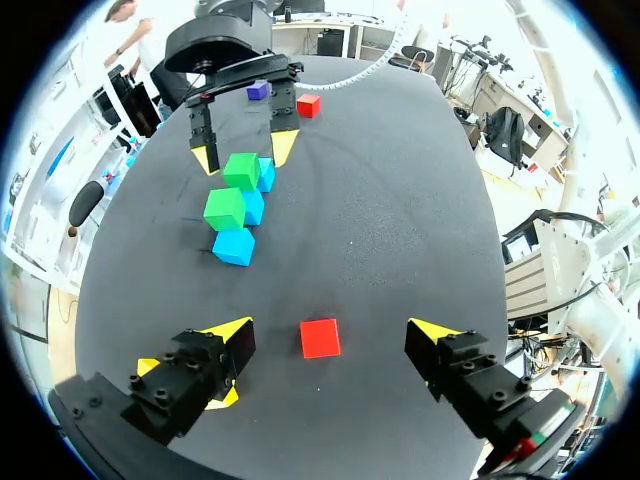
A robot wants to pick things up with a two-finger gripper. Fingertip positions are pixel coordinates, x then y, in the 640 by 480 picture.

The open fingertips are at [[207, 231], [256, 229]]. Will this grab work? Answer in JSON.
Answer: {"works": true}

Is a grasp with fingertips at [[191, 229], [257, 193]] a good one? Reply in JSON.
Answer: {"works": false, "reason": "blocked"}

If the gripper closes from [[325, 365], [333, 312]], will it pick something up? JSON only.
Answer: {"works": true}

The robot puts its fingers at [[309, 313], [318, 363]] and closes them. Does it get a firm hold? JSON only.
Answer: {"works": true}

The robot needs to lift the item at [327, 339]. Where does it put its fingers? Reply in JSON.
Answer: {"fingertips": [[291, 339], [349, 336]]}

